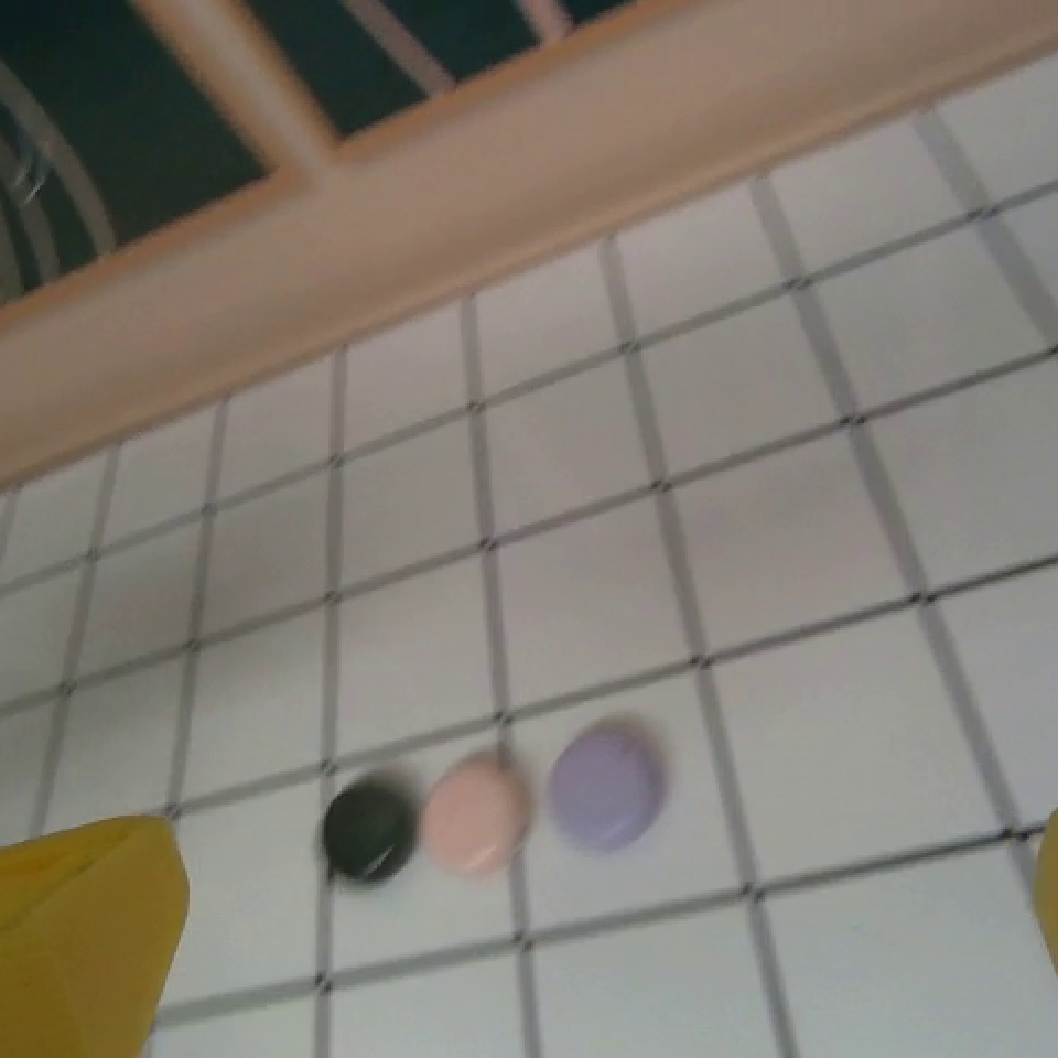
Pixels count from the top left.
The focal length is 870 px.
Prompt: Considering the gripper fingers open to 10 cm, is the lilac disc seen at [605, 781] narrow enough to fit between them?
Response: yes

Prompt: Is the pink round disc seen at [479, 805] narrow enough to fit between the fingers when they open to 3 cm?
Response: no

